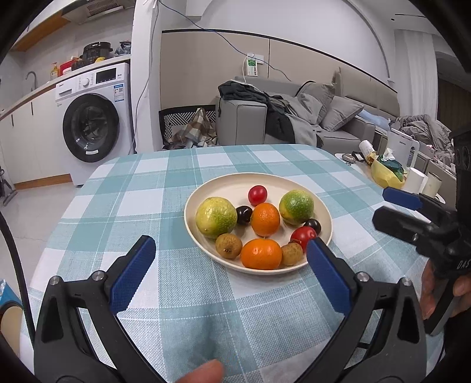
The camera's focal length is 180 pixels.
Q1. right or left: where does the plate located at (x=206, y=188) have to go to get to the smaller longan?
(a) left
(b) right
A1. b

Q2. To get the red tomato located at (x=258, y=194) to the smaller longan, which way does it have to go in the frame: down or up?
(a) up
(b) down
A2. b

Q3. Is the orange mandarin too wide for fingers limited to a 6.2 cm opening?
(a) No
(b) Yes
A3. a

